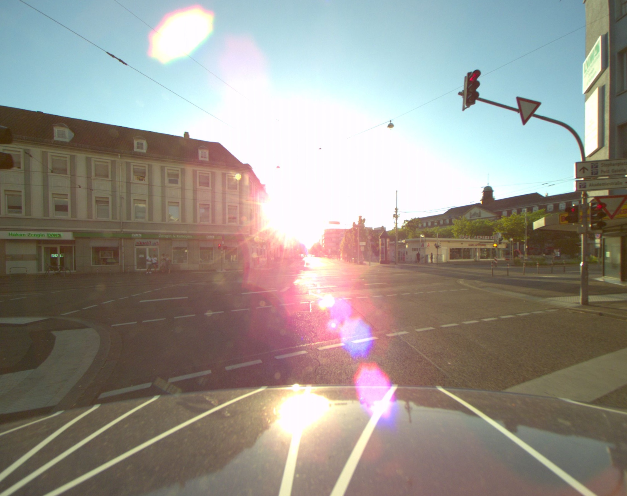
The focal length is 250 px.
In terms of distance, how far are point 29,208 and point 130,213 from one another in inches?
278

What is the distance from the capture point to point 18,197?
68.8 ft

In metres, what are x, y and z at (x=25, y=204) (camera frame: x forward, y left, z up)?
(20.91, 24.02, 3.63)

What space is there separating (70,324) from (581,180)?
15015mm

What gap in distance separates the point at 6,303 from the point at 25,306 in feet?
4.24

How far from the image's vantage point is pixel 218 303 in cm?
878

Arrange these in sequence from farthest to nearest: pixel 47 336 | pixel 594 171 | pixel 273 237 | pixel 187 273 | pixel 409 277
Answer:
pixel 273 237, pixel 187 273, pixel 409 277, pixel 594 171, pixel 47 336

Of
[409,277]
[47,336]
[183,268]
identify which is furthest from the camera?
[183,268]

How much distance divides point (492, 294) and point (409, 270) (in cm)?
1310

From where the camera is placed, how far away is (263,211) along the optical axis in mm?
37960

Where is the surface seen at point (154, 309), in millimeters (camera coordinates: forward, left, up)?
(8019, 5135, -1971)

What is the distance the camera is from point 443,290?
1162 cm

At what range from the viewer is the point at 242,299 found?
9.55m

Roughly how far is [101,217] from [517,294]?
31157mm

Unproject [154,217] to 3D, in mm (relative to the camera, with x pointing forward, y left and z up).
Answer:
(24842, 15595, 2932)

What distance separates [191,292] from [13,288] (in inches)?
415

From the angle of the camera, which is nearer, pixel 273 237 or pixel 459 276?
pixel 459 276

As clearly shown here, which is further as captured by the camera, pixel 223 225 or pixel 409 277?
pixel 223 225

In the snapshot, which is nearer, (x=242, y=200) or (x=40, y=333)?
(x=40, y=333)

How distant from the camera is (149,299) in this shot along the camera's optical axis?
9666mm

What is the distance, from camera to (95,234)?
22467 millimetres

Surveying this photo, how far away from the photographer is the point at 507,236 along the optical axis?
53.8m

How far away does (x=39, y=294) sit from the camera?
10917 millimetres
